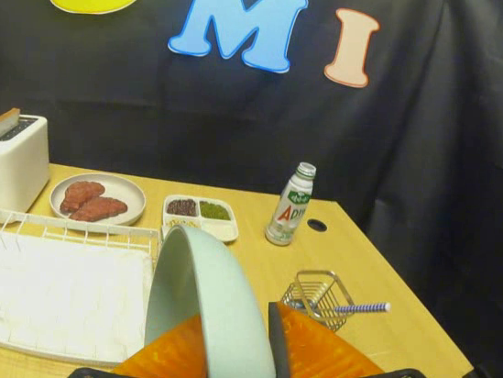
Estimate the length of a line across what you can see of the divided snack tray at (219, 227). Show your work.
True span ≈ 15.5 cm
Edges: (162, 214), (236, 221)
Span in pixels = √((236 − 162)² + (221 − 214)²) = 74 px
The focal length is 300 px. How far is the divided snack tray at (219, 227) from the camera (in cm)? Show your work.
Distance = focal length × true span ÷ span in pixels = 300 × 15.5 ÷ 74 = 62.8 cm
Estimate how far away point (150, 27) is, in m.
0.638
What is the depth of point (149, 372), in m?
0.076
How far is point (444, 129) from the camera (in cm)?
85.9
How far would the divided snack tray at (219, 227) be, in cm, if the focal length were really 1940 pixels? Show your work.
Distance = focal length × true span ÷ span in pixels = 1940 × 15.5 ÷ 74 = 406.4 cm
